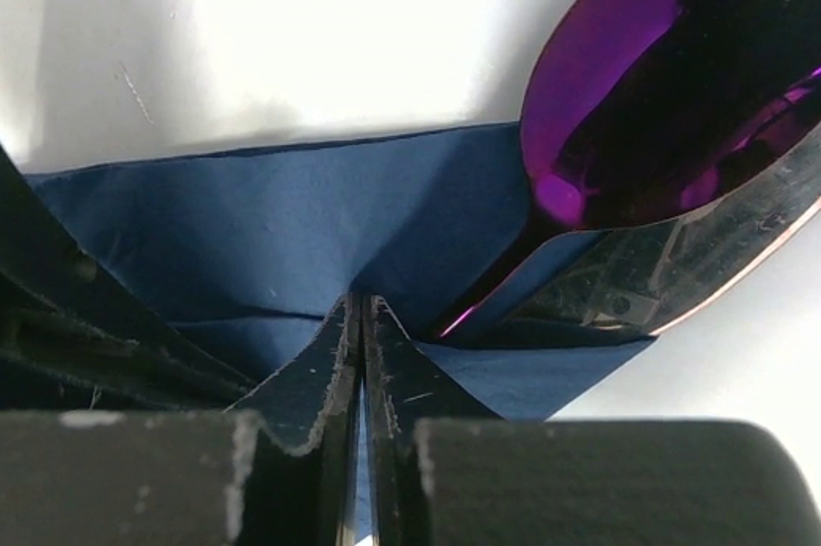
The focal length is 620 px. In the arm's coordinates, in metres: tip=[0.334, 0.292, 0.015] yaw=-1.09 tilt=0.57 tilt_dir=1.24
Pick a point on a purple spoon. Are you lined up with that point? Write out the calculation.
Purple spoon: at (676, 62)
Where the gripper would land: (364, 304)
Gap right in the image ≈ 0.057 m
Gap up in the image ≈ 0.063 m
Image right, in the arm's axes = (cos(yaw), sin(yaw)) = (cos(-1.09), sin(-1.09)) = (0.462, -0.887)
Image up, in the arm's axes = (-sin(yaw), cos(yaw)) = (0.887, 0.462)
Move = gap right × image right + gap up × image up = 0.057 × (0.462, -0.887) + 0.063 × (0.887, 0.462) = (0.082, -0.021) m
Goal = tip + move = (0.334, 0.292) + (0.082, -0.021) = (0.416, 0.271) m
Length of the move = √(0.082² + (-0.021)²) = 0.085 m
Lined up (within 0.02 m)? 0.085 ≥ 0.02, so no
